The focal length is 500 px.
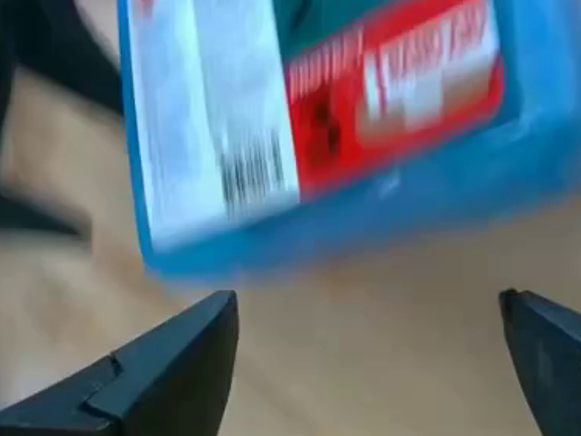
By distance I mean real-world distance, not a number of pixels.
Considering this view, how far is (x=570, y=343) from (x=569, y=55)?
54 mm

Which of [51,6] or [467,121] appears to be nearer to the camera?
[467,121]

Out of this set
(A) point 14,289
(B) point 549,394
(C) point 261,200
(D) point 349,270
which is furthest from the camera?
(A) point 14,289

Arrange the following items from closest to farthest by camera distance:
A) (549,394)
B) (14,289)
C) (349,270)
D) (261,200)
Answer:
1. (549,394)
2. (261,200)
3. (349,270)
4. (14,289)

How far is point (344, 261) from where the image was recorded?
177mm

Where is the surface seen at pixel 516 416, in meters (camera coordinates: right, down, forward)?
(0.063, 0.055, 0.133)

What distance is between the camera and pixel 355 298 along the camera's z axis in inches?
6.81

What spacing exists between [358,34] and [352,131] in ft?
0.07

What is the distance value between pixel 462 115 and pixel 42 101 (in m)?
0.33

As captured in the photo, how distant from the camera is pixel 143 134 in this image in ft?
0.58

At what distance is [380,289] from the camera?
0.545 feet

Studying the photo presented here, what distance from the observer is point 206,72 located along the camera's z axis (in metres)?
0.16

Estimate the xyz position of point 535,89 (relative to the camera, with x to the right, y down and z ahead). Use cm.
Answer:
(4.7, -2.5, 9.3)

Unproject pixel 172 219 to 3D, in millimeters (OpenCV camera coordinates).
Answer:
(-37, 1, 165)

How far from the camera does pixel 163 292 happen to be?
25.2cm

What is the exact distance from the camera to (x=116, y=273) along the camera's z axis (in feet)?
0.92

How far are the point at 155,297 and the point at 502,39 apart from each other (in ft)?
0.67

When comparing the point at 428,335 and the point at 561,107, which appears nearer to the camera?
the point at 561,107

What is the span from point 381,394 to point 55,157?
0.27 metres

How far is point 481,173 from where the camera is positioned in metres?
0.10

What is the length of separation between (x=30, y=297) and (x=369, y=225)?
309 mm

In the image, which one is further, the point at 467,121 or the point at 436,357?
the point at 436,357

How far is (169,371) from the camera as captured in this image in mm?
72
